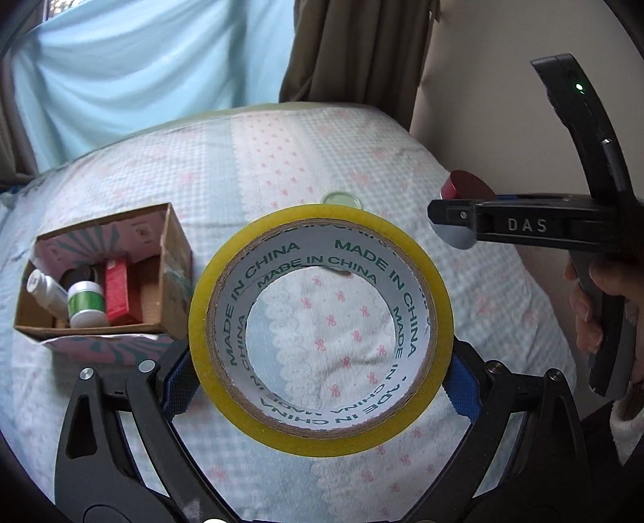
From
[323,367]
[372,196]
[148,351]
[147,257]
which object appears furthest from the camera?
[372,196]

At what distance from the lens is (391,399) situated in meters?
0.073

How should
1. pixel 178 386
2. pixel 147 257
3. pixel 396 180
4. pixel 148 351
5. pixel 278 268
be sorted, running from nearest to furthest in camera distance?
pixel 178 386, pixel 278 268, pixel 148 351, pixel 147 257, pixel 396 180

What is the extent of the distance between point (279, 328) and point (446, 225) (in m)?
0.231

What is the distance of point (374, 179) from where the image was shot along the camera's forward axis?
491mm

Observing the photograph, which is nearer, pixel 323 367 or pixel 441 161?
pixel 323 367

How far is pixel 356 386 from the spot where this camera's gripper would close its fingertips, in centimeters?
18.8

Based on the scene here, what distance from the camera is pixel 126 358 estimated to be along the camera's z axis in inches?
8.39

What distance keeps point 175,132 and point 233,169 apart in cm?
29.0

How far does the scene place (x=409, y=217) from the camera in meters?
0.432

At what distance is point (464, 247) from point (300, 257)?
149mm

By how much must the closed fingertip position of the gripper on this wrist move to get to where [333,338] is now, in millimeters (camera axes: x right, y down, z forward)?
(14, 81, 166)

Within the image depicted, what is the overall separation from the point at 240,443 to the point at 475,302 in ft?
1.258

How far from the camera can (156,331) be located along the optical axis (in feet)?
0.620

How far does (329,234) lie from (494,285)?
40.2 centimetres

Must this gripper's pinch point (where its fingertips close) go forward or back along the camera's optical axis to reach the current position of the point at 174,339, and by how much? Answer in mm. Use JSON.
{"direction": "forward", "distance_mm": 82}

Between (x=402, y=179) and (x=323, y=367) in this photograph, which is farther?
(x=402, y=179)

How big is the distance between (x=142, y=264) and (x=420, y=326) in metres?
0.394

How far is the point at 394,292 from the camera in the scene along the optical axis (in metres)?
0.101

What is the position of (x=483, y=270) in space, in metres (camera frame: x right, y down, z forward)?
(0.285, 0.043, 0.372)

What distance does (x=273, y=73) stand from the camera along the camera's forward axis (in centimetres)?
79.0

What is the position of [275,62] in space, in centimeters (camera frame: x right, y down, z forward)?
(-18.1, -71.2, 75.4)

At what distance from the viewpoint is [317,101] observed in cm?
75.5

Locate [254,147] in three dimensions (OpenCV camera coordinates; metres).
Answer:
(-0.156, -0.226, 0.522)

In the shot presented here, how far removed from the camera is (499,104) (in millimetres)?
480

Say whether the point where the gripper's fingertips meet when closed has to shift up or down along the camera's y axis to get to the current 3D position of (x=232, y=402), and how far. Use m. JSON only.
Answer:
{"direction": "down", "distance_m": 0.017}
